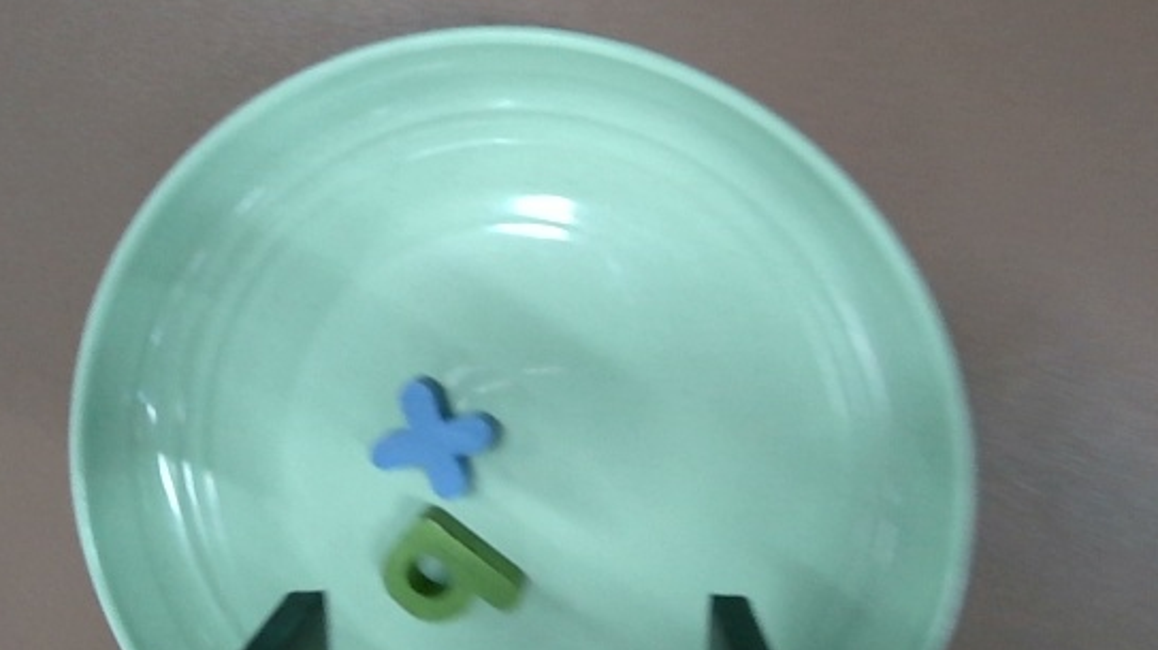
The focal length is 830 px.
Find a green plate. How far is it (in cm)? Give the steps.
Location: (557, 226)
Endpoints: (73, 436), (969, 436)
Size in the image = 969 - 73 = 896 px
True size ≈ 19.7 cm
Depth = focal length · true size / size in the image = 830 · 19.7 / 896 = 18.2 cm
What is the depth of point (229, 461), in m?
0.205
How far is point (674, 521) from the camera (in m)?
0.199
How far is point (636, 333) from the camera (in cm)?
19.3
